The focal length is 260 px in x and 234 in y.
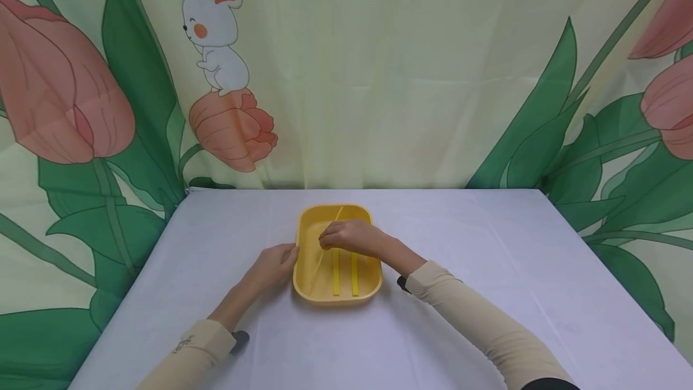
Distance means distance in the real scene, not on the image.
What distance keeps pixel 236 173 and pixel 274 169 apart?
0.351 feet

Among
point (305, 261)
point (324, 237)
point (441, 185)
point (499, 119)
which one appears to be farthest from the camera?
point (441, 185)

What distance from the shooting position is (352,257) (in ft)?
1.884

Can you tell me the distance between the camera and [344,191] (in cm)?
76.6

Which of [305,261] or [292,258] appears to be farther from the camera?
[305,261]

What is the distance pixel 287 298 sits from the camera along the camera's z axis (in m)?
0.512

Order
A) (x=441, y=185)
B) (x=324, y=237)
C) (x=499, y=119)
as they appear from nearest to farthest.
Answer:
1. (x=324, y=237)
2. (x=499, y=119)
3. (x=441, y=185)

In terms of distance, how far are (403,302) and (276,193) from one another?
0.453m

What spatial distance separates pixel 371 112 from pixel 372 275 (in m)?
0.395

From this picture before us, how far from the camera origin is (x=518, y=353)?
30.2cm

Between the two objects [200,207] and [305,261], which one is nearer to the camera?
[305,261]

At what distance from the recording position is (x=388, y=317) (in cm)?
48.8

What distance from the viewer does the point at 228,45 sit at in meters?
0.510

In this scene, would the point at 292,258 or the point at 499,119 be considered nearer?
the point at 292,258

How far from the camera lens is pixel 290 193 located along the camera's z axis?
0.745 m

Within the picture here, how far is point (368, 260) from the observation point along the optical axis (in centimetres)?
56.8

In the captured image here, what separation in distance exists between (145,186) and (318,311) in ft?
1.610

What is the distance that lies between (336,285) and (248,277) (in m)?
0.176

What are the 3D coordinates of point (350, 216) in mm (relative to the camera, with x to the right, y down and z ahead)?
(10, 53, 585)

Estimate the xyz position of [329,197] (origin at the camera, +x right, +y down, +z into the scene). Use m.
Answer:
(-0.049, 0.008, 0.738)

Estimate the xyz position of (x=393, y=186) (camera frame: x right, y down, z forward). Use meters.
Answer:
(0.141, -0.029, 0.787)

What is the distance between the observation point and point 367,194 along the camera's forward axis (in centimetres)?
75.3

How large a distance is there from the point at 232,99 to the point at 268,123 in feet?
0.310
